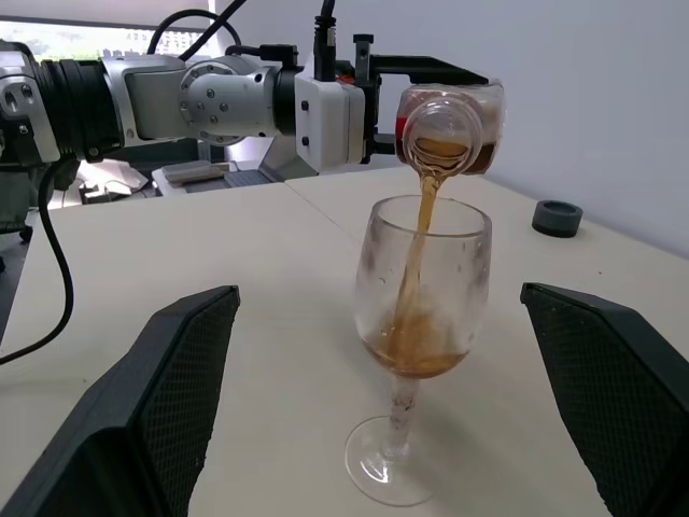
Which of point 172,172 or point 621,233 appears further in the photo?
point 172,172

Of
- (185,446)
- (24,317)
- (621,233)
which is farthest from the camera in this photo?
(621,233)

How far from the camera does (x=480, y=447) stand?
0.944ft

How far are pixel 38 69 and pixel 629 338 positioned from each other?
1.030 ft

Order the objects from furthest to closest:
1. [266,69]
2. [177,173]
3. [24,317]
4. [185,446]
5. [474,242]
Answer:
[177,173] > [24,317] > [266,69] > [474,242] > [185,446]

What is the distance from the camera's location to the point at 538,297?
9.7 cm

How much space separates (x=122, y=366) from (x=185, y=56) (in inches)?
11.07

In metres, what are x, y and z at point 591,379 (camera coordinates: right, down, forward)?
(0.046, 0.022, 0.076)

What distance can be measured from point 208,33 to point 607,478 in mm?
341

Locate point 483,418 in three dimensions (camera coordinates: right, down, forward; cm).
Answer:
(10.7, 11.8, 30.9)

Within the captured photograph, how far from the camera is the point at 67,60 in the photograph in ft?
0.850

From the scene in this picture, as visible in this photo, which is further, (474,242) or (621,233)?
(621,233)

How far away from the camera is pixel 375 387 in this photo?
335 millimetres

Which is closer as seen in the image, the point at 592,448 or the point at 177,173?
the point at 592,448

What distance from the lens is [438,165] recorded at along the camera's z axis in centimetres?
21.4

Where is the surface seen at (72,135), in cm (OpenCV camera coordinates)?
(-16.8, -7.8, 26.4)

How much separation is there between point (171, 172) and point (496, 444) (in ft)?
3.137

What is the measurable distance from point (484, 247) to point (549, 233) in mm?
471

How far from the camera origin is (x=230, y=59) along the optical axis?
0.867ft

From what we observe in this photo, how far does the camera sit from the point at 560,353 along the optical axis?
3.44 inches

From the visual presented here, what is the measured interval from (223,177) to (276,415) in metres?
0.839

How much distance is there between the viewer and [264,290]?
451 millimetres

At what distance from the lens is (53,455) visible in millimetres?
54
